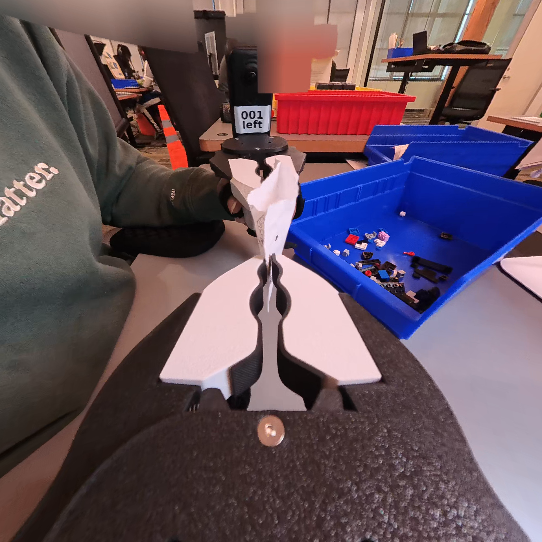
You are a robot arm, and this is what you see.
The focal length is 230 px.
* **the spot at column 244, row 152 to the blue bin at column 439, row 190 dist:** 14.1 in.
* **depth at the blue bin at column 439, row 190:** 15.4 in.
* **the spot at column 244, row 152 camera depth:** 9.1 in.
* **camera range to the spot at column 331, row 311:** 3.4 in.
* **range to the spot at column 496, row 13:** 150.5 in.
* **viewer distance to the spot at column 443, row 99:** 99.6 in.
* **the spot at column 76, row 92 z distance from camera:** 10.0 in.
